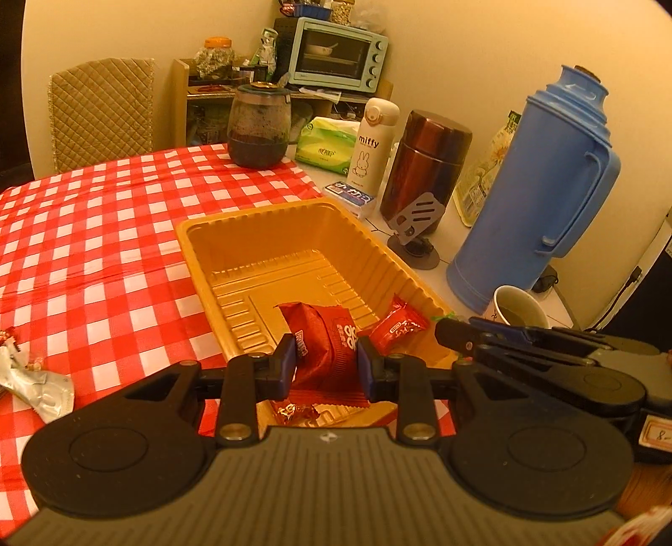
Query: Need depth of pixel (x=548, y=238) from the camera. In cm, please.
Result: 30.6 cm
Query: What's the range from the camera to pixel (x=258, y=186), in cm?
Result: 54.1 cm
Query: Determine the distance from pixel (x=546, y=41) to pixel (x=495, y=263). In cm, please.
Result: 84.1 cm
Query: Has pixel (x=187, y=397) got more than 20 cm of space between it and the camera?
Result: no
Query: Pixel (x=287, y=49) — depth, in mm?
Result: 1041 mm
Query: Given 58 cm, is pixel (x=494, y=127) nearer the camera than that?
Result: no
